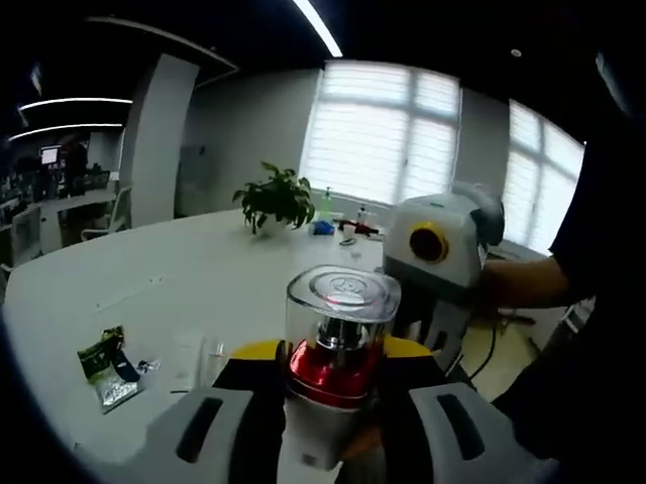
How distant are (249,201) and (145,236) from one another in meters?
0.54

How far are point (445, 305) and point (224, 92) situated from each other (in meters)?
3.83

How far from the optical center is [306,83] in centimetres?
221.2

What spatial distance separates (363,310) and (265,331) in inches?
16.16

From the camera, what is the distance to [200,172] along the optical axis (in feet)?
9.49

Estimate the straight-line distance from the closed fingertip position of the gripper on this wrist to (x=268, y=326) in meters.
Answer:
0.36

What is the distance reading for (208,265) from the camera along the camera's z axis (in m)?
0.63

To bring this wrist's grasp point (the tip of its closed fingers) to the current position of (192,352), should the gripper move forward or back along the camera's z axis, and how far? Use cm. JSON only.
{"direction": "forward", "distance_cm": 17.9}

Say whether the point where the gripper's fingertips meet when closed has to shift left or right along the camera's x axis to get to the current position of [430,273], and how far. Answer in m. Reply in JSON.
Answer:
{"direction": "right", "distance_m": 0.070}

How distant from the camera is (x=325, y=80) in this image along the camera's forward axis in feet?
7.15

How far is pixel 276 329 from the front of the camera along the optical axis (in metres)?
0.43

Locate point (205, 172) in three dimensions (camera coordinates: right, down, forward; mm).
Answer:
(-1934, -1104, 2874)

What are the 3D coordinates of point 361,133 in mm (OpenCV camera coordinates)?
(394, -1263, 2238)

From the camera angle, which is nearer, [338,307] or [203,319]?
[338,307]

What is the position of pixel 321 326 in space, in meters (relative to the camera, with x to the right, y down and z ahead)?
(-0.002, 0.029, 0.071)

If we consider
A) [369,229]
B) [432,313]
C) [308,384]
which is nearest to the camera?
[308,384]

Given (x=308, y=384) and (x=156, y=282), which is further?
(x=156, y=282)

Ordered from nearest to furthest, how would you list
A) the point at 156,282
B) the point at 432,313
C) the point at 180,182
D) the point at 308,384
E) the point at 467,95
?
the point at 308,384, the point at 432,313, the point at 156,282, the point at 467,95, the point at 180,182

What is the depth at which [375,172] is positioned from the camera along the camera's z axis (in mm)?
2304

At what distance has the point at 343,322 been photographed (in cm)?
6.8

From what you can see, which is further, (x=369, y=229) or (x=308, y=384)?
(x=369, y=229)

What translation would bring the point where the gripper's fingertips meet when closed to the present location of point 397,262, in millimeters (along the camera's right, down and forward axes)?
(52, -36, 23)

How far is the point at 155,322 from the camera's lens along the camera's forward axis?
33.1cm

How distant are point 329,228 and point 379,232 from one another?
0.50m

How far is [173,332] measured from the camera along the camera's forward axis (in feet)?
1.08

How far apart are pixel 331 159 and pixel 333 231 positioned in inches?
56.59

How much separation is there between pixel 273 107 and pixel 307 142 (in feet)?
2.48
